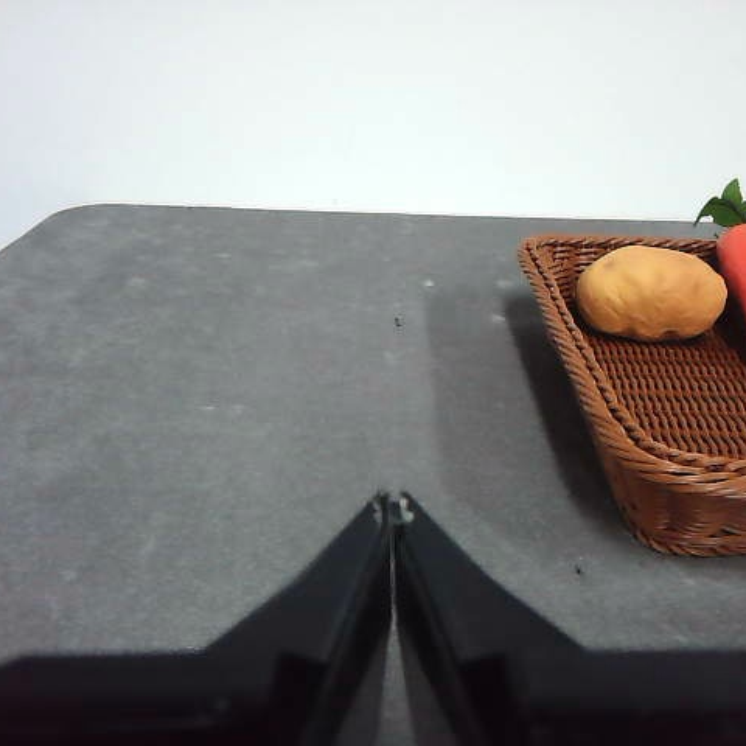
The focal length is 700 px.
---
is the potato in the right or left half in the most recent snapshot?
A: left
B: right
B
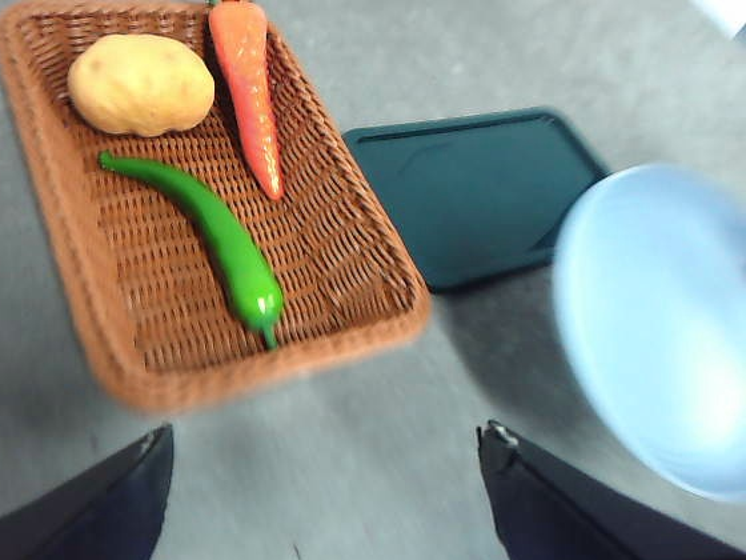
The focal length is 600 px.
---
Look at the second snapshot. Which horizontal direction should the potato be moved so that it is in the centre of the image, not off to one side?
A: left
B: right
B
